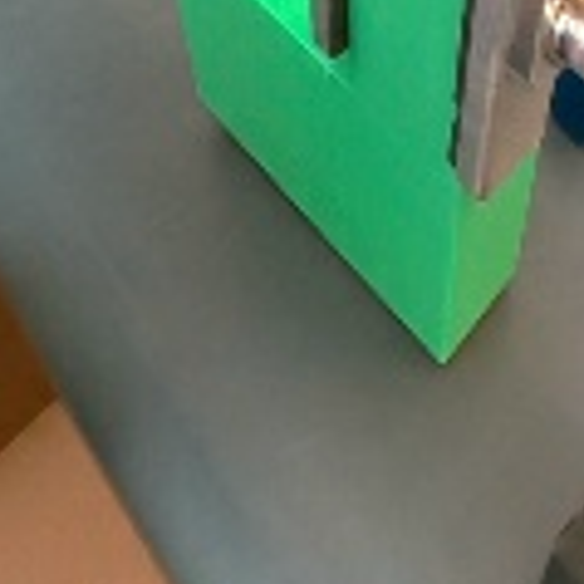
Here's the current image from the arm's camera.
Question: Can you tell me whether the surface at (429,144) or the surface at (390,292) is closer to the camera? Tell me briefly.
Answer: The surface at (429,144) is closest.

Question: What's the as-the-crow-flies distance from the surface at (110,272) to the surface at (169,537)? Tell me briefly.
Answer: 6.3 centimeters or so.

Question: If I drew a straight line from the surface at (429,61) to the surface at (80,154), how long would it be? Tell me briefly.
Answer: approx 13.5 centimeters

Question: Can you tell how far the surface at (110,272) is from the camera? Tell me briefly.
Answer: It's about 22.1 centimeters away.

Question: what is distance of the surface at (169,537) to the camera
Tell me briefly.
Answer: About 18.6 centimeters from the camera.

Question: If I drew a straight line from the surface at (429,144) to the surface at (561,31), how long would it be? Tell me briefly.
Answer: 4.3 centimeters

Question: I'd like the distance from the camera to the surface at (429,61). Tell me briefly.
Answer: Its depth is about 13.9 centimeters.

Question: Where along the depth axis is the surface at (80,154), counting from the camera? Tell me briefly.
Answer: Looks like 24.1 centimeters.

